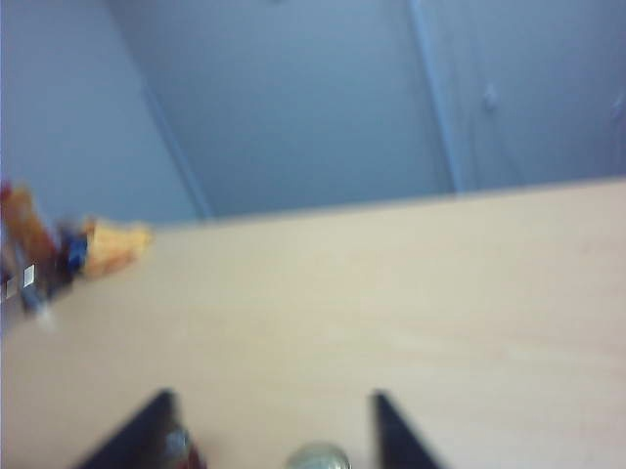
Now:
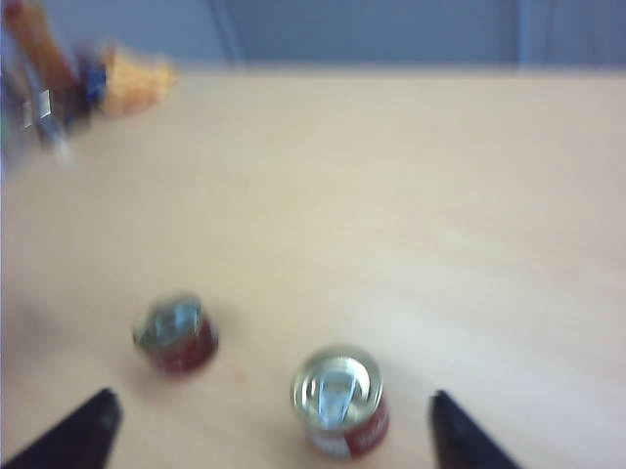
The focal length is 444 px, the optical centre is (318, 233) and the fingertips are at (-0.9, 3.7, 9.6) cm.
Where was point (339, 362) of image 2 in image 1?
[314, 461]
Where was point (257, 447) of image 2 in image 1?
out of view
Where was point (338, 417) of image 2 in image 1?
out of view
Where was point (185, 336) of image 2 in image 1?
[176, 461]
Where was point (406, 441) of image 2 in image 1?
out of view
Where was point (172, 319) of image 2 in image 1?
[163, 450]
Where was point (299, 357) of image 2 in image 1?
[278, 464]
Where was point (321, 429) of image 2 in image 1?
out of view
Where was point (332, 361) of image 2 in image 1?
[307, 461]
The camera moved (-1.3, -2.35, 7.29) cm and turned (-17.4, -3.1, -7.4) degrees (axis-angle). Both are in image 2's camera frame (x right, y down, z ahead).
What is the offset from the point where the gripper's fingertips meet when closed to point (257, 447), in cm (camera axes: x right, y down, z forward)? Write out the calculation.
Match in image 1: out of view, so can't triangulate
Depth ≈ 28.5 cm
Right of the camera = (x − centre x) × depth / focal length = (257 − 318) × 28.5 / 444 = -3.9 cm
Down from the camera = (y − centre y) × depth / focal length = (447 − 233) × 28.5 / 444 = 13.7 cm
Offset = (right, down, depth) − fingertips = (-3.9, 13.7, 28.5) − (-0.9, 3.7, 9.6) = (-3.0, 10.0, 18.9) cm
Is that point where the fingertips would close? no
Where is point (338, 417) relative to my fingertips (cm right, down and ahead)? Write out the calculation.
Match in image 1: out of view, so can't triangulate
Depth ≈ 25.2 cm
Right of the camera = (x − centre x) × depth / focal length = (338 − 318) × 25.2 / 444 = 1.1 cm
Down from the camera = (y − centre y) × depth / focal length = (417 − 233) × 25.2 / 444 = 10.4 cm
Offset = (right, down, depth) − fingertips = (1.1, 10.4, 25.2) − (-0.9, 3.7, 9.6) = (2.0, 6.7, 15.6) cm
Is that point where the fingertips would close? no
